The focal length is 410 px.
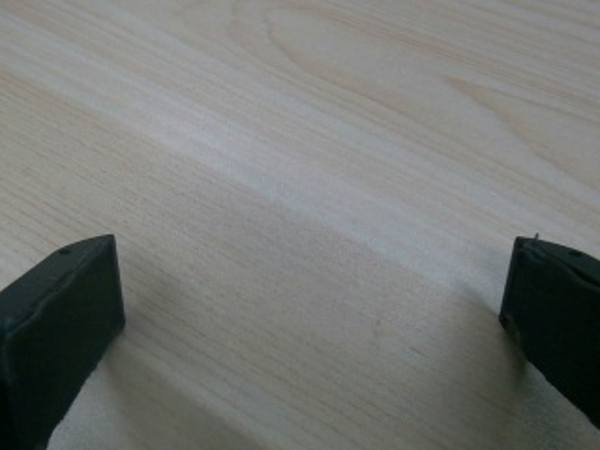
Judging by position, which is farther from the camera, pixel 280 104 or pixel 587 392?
pixel 280 104

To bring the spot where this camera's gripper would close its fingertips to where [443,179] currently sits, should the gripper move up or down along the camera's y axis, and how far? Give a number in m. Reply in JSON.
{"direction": "up", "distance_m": 0.020}

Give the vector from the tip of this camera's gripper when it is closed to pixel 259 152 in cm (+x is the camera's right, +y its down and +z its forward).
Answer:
(-1.4, -2.8, 1.0)

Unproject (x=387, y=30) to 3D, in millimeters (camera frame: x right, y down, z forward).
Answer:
(32, -71, 150)

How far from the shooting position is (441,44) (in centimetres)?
14.8

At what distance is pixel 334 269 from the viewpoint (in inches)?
4.19

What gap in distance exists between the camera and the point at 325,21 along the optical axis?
151 millimetres

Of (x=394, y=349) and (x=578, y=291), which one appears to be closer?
(x=578, y=291)

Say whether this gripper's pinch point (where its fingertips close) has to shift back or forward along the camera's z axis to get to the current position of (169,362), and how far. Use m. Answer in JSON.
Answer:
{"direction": "back", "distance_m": 0.019}

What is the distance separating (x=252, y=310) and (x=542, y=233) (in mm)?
81

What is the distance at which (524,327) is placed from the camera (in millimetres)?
90

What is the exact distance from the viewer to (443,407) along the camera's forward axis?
0.304ft

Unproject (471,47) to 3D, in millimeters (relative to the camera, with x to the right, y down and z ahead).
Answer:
(61, -63, 148)

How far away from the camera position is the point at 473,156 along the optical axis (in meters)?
0.125

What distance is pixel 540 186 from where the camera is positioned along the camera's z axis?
0.399 ft

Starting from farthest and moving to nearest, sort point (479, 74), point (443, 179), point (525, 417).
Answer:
1. point (479, 74)
2. point (443, 179)
3. point (525, 417)

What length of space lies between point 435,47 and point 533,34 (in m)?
0.038

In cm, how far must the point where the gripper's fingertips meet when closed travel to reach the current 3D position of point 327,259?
0.8

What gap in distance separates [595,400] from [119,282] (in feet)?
0.288

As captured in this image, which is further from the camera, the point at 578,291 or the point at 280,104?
the point at 280,104

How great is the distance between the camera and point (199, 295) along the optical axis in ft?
0.332

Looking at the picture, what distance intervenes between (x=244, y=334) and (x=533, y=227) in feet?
0.273

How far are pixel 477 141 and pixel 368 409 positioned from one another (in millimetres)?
86

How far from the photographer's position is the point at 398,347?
3.87 inches

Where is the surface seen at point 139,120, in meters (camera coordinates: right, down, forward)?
(-0.051, -0.033, 0.126)

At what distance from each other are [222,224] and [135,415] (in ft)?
0.166

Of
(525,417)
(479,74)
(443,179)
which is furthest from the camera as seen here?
(479,74)
